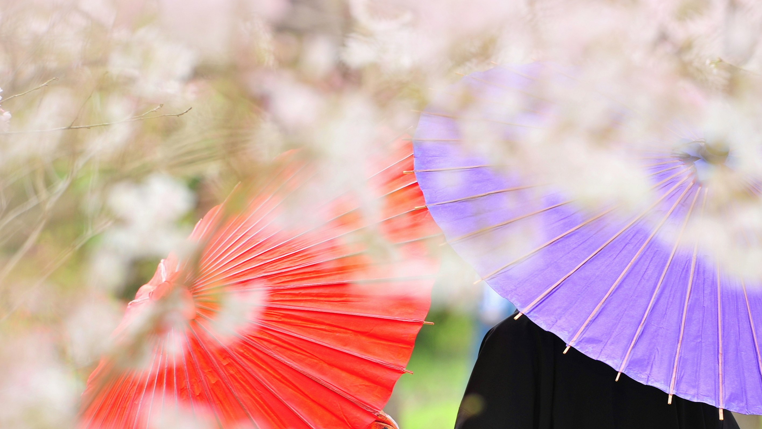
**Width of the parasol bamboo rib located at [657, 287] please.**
0.4 centimeters

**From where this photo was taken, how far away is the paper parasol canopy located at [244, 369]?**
121.7 centimeters

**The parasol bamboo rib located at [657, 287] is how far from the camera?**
105.0 centimeters

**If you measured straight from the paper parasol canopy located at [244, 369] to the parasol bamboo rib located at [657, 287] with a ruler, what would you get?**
67.8 centimeters

